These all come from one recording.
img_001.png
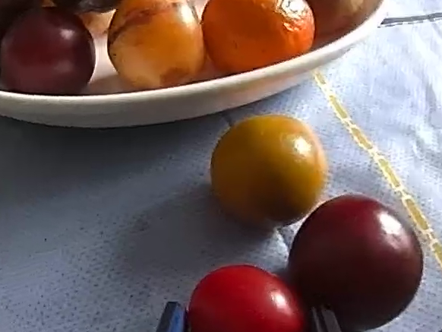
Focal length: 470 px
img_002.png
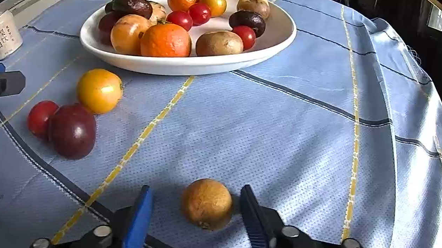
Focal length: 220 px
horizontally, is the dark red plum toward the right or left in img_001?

right

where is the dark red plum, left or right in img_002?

left

